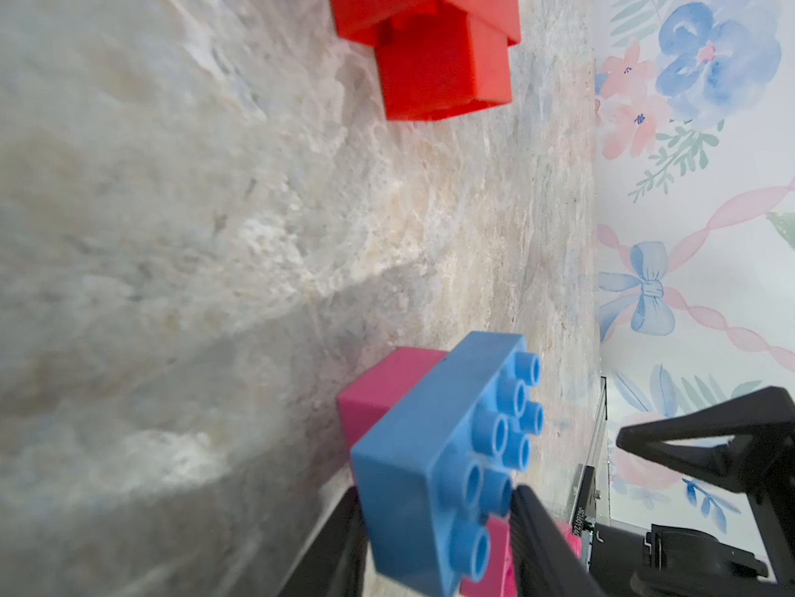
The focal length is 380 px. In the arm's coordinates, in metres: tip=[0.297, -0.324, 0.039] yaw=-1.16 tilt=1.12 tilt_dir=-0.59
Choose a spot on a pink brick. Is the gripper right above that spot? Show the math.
Pink brick: at (385, 388)
Where the gripper would land: (441, 499)
Error right in the picture ≈ -0.005 m
Error up in the picture ≈ 0.025 m
Picture right, in the arm's axes = (cos(yaw), sin(yaw)) = (cos(-1.16), sin(-1.16)) = (0.399, -0.917)
Picture up, in the arm's axes = (-sin(yaw), cos(yaw)) = (0.917, 0.399)
Move = error right × picture right + error up × picture up = -0.005 × (0.399, -0.917) + 0.025 × (0.917, 0.399) = (0.021, 0.015) m
New position = tip + move = (0.297, -0.324) + (0.021, 0.015) = (0.318, -0.309) m
Length of the move = √(0.021² + 0.015²) = 0.026 m
Lined up (within 0.02 m)? 0.026 ≥ 0.02, so no
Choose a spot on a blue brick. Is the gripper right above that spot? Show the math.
Blue brick: at (435, 456)
Where the gripper would land: (441, 499)
Error right in the picture ≈ -0.020 m
Error up in the picture ≈ 0.019 m
Picture right, in the arm's axes = (cos(yaw), sin(yaw)) = (cos(-1.16), sin(-1.16)) = (0.399, -0.917)
Picture up, in the arm's axes = (-sin(yaw), cos(yaw)) = (0.917, 0.399)
Move = error right × picture right + error up × picture up = -0.020 × (0.399, -0.917) + 0.019 × (0.917, 0.399) = (0.009, 0.026) m
New position = tip + move = (0.297, -0.324) + (0.009, 0.026) = (0.306, -0.298) m
Length of the move = √(0.009² + 0.026²) = 0.028 m
Lined up (within 0.02 m)? 0.028 ≥ 0.02, so no
